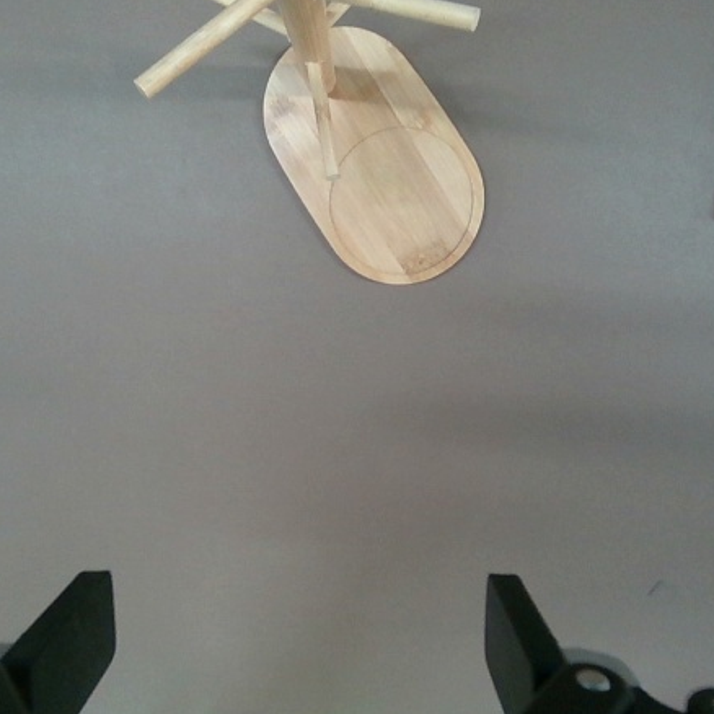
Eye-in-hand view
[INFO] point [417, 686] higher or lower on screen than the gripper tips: lower
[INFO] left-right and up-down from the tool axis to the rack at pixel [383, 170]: right 0.046 m, then up 0.197 m
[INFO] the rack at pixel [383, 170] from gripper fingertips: 0.428 m
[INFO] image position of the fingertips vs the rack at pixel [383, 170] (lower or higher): lower
